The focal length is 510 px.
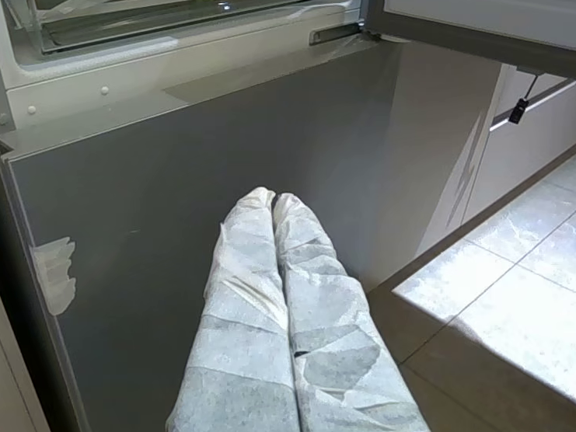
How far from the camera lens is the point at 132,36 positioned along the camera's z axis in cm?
57.1

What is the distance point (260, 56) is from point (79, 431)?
566 mm

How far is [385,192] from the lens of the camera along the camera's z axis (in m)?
1.175

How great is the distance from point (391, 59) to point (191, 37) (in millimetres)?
338

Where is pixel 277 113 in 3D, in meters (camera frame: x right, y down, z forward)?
(-0.017, -0.131, 0.667)

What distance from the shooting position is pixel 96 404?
2.115 feet

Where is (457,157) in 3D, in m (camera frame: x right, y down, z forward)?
(0.425, -0.149, 1.384)

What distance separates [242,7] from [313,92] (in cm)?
14.5

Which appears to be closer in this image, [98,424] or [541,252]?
[98,424]

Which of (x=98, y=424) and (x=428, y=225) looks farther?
(x=428, y=225)

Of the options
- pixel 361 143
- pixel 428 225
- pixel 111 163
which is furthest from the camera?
pixel 428 225

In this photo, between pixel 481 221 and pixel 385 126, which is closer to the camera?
pixel 385 126

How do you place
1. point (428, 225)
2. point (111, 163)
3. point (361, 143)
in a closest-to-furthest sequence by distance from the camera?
point (111, 163)
point (361, 143)
point (428, 225)

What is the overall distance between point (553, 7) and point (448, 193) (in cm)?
87.8

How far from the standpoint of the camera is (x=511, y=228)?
1.825 m

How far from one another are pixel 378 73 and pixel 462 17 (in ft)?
0.498

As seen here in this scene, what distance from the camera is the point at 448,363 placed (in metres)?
1.312

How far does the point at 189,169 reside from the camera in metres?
0.592

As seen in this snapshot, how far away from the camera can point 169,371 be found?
0.731m

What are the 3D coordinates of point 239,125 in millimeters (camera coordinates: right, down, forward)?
(-61, -109, 623)

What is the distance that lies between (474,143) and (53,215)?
3.927 feet

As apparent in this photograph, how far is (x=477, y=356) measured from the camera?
1.339m

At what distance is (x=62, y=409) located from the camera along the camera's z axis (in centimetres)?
67.5
